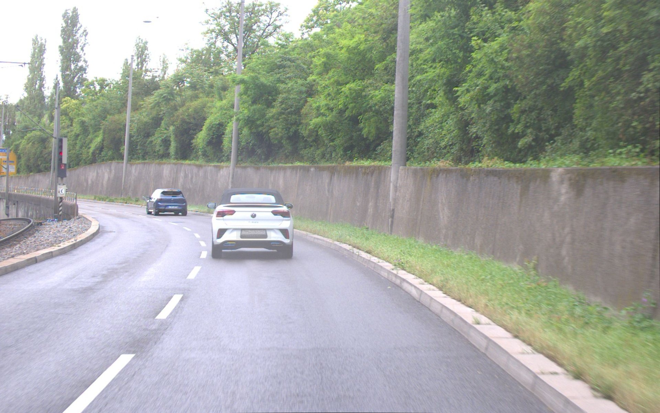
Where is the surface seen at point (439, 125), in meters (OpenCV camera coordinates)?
(3.23, -2.22, 34.08)

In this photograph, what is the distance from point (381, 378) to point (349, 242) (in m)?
20.2

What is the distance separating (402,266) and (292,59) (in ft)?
120

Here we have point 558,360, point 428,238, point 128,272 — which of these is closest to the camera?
point 558,360

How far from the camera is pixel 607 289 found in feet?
41.2

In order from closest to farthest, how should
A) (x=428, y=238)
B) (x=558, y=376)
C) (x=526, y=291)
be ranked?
(x=558, y=376) → (x=526, y=291) → (x=428, y=238)

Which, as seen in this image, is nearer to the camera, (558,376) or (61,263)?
(558,376)

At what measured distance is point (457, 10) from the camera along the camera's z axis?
27615 mm

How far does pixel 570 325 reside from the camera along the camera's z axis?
408 inches

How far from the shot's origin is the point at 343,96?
46.3 m

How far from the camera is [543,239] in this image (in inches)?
622

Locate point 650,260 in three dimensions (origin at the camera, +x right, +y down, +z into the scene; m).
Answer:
(3.10, 0.55, 11.30)

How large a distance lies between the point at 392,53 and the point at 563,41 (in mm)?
21109

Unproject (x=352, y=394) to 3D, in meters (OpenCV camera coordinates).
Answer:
(0.18, 1.41, 8.71)

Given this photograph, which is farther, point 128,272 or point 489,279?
point 128,272

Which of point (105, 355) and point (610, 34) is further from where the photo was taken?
point (610, 34)

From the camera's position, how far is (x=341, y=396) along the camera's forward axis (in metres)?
8.57

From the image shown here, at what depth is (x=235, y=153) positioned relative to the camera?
7242 cm

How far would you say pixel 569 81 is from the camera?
19647 millimetres

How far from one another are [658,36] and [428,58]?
1827 cm

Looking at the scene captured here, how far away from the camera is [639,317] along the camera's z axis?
1091 centimetres

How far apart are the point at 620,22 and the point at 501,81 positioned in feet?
27.6

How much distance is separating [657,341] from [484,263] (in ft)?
27.2
